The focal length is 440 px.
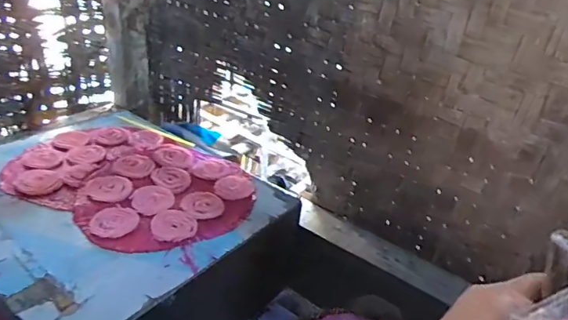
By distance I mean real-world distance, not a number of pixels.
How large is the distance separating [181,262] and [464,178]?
1.897 ft

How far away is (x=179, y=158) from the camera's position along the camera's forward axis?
38.37 inches

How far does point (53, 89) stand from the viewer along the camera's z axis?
126.0 centimetres

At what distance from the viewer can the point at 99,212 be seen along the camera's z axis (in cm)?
77.8

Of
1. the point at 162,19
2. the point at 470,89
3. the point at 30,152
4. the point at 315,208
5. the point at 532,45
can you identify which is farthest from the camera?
the point at 162,19

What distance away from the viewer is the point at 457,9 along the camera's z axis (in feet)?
2.59

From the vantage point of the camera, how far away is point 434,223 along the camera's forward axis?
98.3 centimetres

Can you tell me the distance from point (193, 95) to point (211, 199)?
1.848 ft

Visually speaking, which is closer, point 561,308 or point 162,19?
point 561,308

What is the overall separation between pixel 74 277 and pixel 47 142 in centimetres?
45.7

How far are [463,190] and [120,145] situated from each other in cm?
75.3

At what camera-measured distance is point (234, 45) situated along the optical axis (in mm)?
1190

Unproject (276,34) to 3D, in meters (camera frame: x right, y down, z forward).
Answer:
(-0.018, -0.307, 1.085)

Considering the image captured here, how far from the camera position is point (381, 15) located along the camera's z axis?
2.899 feet

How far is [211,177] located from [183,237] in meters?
0.21

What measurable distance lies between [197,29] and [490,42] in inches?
29.34

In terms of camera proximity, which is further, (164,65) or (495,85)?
(164,65)

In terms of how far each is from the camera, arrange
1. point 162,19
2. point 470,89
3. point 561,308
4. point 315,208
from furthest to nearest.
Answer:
1. point 162,19
2. point 315,208
3. point 470,89
4. point 561,308

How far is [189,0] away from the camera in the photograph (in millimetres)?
1188

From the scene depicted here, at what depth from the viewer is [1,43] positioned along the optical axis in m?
1.12

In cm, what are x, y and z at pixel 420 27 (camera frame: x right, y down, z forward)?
(25.5, -24.7, 84.1)

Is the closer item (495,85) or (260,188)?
(495,85)

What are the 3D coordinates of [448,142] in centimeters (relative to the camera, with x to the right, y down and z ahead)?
(32.5, -3.4, 88.6)
